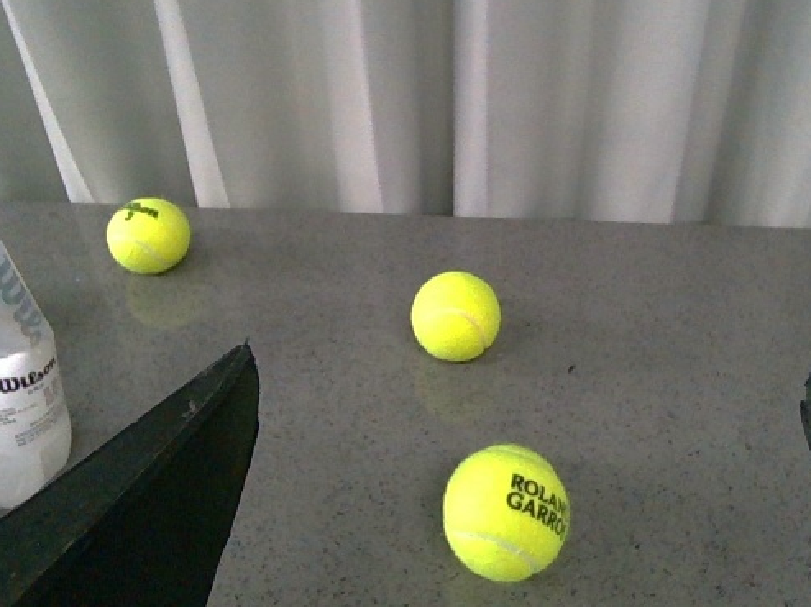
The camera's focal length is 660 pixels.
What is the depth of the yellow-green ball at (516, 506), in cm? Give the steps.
Real span ≈ 6.5 cm
Edge pixels: (448, 541), (561, 485)
Span in the image = sqrt((561 - 448)^2 + (541 - 485)^2) = 126 px
Depth = focal length * real span / span in the image = 660 * 6.5 / 126 = 34.0 cm
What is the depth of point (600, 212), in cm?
71.5
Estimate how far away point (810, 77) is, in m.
0.619
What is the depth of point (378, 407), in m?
0.464
